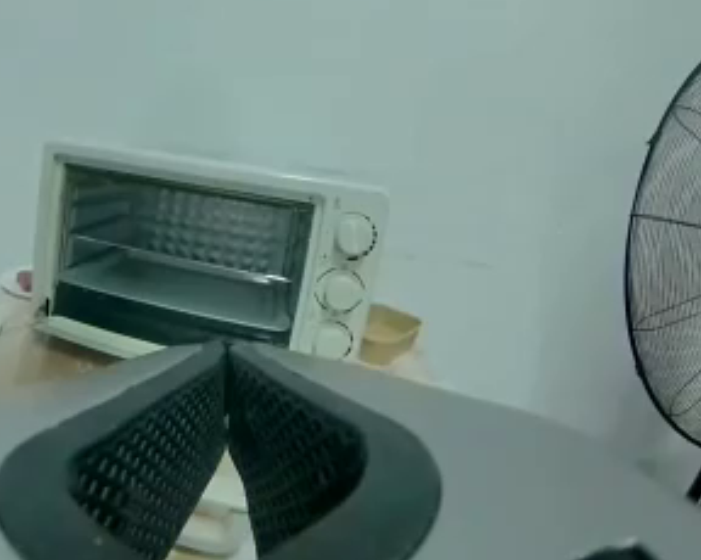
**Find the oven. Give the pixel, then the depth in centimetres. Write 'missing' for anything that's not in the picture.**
[186, 247], 61.0 centimetres

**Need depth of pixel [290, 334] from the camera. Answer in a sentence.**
I'd estimate 44.0 centimetres.

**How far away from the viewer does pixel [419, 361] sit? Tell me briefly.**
Maybe 69.5 centimetres.

